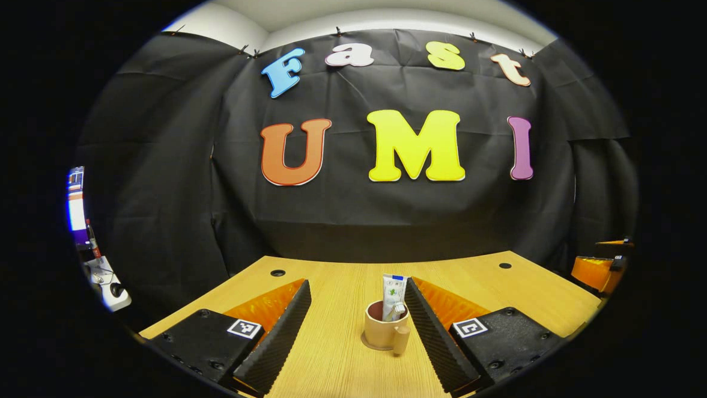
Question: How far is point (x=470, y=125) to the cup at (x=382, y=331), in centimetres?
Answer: 75.6 cm

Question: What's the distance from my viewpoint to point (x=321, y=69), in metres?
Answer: 0.647 m

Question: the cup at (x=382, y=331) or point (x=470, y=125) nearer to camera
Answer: The cup at (x=382, y=331)

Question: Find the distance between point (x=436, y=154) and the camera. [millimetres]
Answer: 604 mm

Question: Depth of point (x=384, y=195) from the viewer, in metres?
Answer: 0.637 m

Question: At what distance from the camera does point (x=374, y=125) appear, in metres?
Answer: 0.626 m

